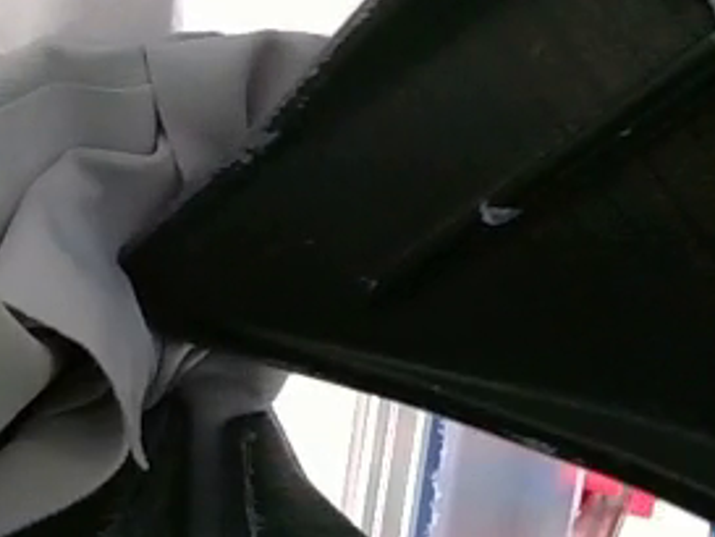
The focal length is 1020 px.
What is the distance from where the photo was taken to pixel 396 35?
0.319ft

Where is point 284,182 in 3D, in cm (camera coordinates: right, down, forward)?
(-0.8, -0.9, 10.9)

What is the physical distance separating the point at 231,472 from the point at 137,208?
3.5cm

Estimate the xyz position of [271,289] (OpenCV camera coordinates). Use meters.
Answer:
(-0.010, 0.002, 0.115)

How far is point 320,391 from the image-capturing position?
0.728ft

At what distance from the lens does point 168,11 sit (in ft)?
0.449

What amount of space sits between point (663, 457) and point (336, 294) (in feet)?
0.120

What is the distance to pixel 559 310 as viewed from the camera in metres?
0.102

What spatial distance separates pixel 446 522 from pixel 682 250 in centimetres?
25.8

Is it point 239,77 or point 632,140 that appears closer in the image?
point 632,140

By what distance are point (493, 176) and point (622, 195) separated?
0.012 m

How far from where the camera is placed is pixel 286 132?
0.107 metres

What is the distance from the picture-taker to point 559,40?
0.300 feet

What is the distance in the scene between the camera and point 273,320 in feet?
0.381

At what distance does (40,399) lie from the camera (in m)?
0.105

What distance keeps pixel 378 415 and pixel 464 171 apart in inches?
6.55

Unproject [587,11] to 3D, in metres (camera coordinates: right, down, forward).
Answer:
(0.020, -0.022, 0.090)

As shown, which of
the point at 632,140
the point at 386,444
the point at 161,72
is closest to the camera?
the point at 632,140

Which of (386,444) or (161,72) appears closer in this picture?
(161,72)

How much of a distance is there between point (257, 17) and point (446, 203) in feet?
0.246

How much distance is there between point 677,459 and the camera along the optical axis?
0.319 feet

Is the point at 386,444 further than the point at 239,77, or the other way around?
the point at 386,444

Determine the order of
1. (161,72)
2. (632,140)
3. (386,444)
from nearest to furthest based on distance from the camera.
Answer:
(632,140)
(161,72)
(386,444)
